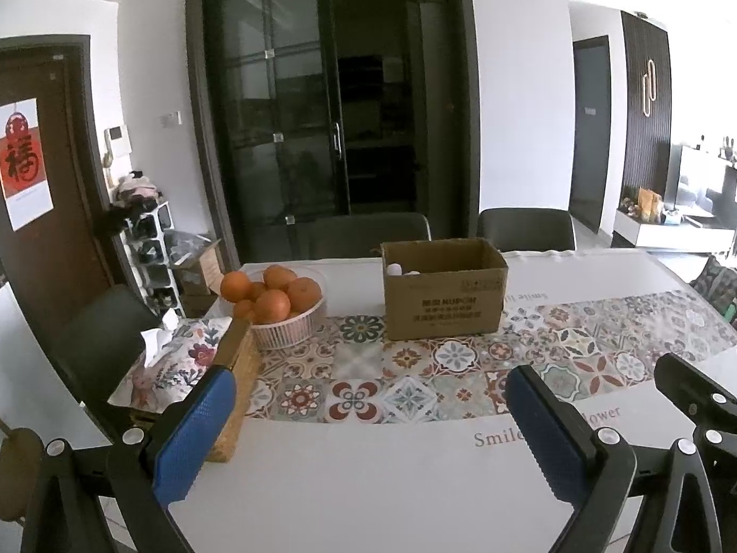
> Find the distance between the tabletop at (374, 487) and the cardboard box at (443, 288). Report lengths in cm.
35.9
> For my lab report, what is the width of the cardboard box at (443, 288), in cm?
23.3
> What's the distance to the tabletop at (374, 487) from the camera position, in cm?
37.5
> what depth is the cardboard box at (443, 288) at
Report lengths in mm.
583
